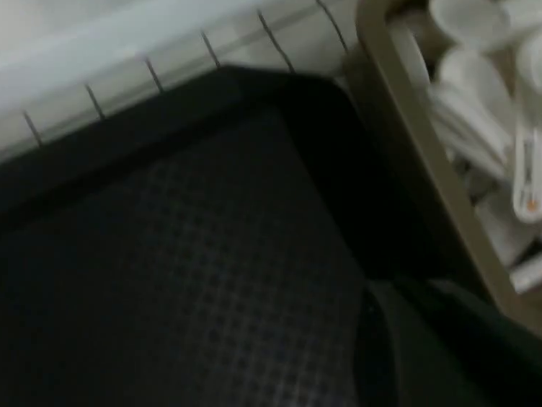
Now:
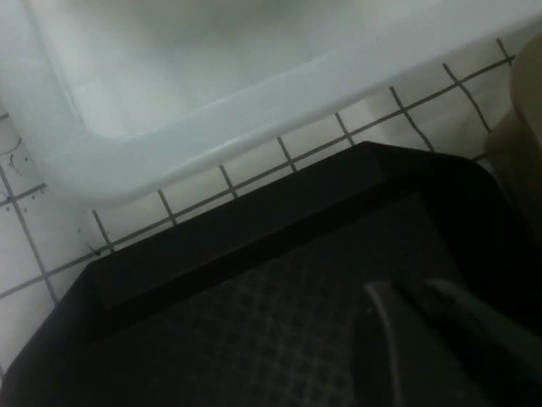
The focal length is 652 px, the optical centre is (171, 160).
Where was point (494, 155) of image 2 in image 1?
[349, 72]
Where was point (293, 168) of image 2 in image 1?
[160, 89]
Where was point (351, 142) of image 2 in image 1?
[217, 63]
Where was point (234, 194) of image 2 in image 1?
[101, 114]
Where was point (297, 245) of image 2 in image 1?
[160, 164]
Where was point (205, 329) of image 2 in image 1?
[70, 246]
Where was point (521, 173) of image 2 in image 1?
[367, 94]
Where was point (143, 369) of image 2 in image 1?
[8, 286]
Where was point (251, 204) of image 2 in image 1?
[112, 127]
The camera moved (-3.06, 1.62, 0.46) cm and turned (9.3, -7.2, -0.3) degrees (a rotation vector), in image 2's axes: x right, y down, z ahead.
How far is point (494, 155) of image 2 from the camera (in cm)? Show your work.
Match in image 1: (349, 72)
Lens distortion: small
Corrected for the turn = (349, 72) rotated by (-9.3, 7.2, 0.3) degrees = (439, 178)
Disparity in x = 439 - 494 = -55 px
Pixels from centre = 439 - 171 = 268 px
Depth = (focal length * move right - pixels from centre * move ahead) / disparity = (652 * (-3.06) - 268 * 0.46) / (-55) = (-1995.12 - 123.28) / (-55) = -2118.4 / (-55) = 38.5 cm
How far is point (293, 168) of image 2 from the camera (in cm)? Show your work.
Match in image 1: (160, 89)
Lens distortion: small
Corrected for the turn = (160, 89) rotated by (-9.3, 7.2, 0.3) degrees = (242, 195)
Disparity in x = 242 - 293 = -51 px
Pixels from centre = 242 - 171 = 71 px
Depth = (focal length * move right - pixels from centre * move ahead) / disparity = (652 * (-3.06) - 71 * 0.46) / (-51) = (-1995.12 - 32.66) / (-51) = -2027.78 / (-51) = 39.8 cm
